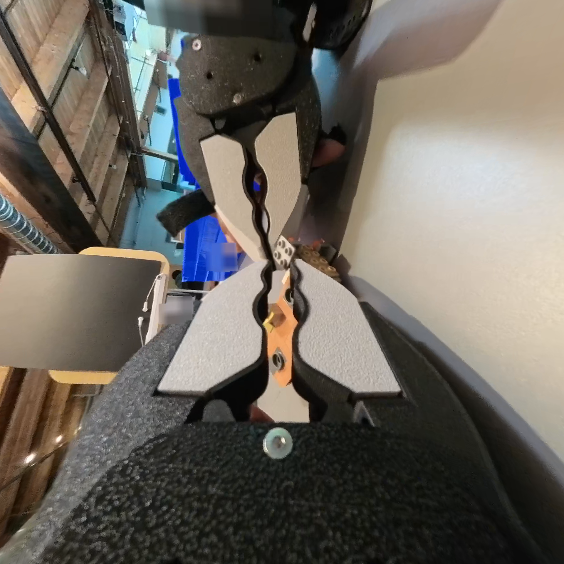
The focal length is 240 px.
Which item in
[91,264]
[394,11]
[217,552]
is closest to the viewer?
[217,552]

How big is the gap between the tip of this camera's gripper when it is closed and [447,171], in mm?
89

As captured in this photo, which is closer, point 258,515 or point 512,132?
point 258,515

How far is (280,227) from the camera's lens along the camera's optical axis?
144mm

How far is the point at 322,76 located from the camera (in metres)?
0.21

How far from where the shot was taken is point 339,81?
18.4cm

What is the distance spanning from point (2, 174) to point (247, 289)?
155.93 inches

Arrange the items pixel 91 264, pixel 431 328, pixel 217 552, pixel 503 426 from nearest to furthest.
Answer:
pixel 217 552
pixel 503 426
pixel 431 328
pixel 91 264

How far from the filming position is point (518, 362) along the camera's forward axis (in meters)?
0.07

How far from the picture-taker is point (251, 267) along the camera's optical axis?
0.383 feet

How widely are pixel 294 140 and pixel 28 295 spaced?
821 mm

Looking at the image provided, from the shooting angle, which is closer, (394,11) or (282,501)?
(282,501)

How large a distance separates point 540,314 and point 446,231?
0.128 ft

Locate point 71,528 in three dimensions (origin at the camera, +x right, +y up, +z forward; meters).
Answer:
(-0.034, -0.040, 0.038)

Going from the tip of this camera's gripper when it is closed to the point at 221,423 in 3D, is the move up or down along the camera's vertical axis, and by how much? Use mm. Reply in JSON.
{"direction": "down", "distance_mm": 42}

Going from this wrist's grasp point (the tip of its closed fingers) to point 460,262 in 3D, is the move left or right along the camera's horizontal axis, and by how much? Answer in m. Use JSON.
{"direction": "right", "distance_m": 0.064}

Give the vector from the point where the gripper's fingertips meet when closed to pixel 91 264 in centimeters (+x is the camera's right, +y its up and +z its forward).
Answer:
(-50.1, 3.6, 47.9)

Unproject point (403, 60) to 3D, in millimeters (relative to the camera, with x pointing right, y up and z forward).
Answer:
(63, 115, 122)

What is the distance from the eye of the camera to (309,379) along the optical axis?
6.9 centimetres

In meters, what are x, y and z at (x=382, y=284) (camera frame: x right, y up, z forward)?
(0.049, -0.001, 0.115)

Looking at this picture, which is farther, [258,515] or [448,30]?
[448,30]

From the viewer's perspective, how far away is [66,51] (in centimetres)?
365.1

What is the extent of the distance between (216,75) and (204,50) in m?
0.02

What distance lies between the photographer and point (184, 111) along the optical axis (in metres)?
0.15

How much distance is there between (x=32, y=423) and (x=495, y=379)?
6.20 m

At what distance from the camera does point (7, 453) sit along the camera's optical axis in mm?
3627

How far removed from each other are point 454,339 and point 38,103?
5238 mm
